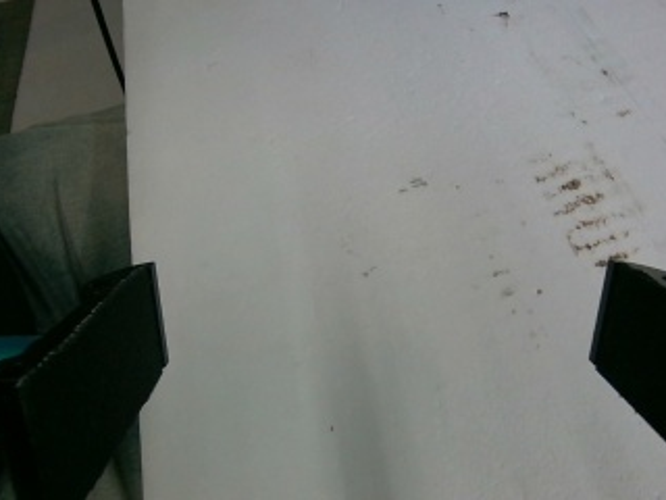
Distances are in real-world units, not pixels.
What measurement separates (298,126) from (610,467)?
0.230 m

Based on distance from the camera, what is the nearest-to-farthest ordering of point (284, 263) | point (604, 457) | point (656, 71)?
point (604, 457) < point (284, 263) < point (656, 71)

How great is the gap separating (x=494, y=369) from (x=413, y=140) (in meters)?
0.133

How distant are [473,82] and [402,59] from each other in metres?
0.048

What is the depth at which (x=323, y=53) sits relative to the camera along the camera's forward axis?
298 millimetres

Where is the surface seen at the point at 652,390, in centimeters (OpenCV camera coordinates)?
(5.8, 2.5, 8.2)

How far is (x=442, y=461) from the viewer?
0.191 m

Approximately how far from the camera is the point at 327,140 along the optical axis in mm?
268

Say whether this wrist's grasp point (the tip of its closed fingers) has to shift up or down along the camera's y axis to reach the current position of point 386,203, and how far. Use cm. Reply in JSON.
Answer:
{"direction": "up", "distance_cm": 3.2}

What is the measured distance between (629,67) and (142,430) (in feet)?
1.093

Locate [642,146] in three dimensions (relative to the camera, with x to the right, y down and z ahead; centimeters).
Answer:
(16.8, -5.6, 24.6)

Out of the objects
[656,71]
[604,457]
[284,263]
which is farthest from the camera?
[656,71]

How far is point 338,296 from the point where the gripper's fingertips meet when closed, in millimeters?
115

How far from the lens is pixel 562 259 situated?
0.733ft

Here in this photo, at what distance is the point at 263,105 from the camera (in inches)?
11.18

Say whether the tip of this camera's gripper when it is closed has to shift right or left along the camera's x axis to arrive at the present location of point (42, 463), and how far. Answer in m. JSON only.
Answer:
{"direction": "left", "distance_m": 0.047}

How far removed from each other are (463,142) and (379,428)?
0.527 feet

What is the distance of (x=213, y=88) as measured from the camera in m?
0.294

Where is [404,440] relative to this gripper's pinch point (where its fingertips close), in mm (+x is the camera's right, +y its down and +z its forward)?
(23, 76, 83)

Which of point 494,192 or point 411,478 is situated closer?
point 411,478

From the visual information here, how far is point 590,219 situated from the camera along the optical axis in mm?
231

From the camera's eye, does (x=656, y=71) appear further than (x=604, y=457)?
Yes

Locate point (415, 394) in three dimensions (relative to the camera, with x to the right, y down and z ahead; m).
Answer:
(0.037, 0.065, 0.203)

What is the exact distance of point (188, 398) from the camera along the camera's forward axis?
0.696ft

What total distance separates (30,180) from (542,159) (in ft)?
1.273

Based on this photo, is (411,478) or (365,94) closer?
(411,478)

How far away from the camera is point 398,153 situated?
0.850 feet
